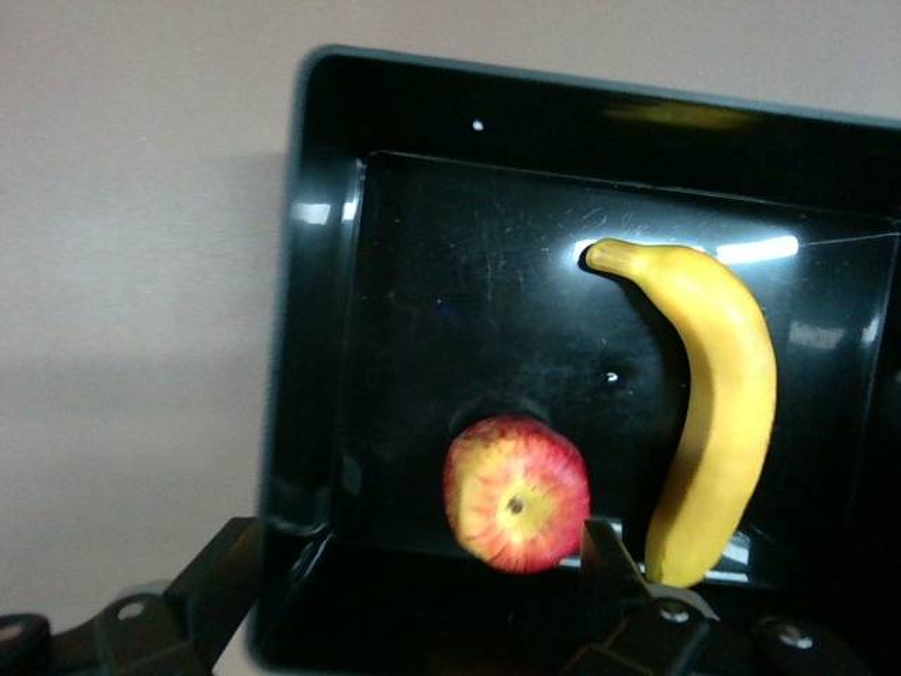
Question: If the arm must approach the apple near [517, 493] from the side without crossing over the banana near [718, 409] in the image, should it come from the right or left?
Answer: Left.

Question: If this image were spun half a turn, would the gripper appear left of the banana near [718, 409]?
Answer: No.

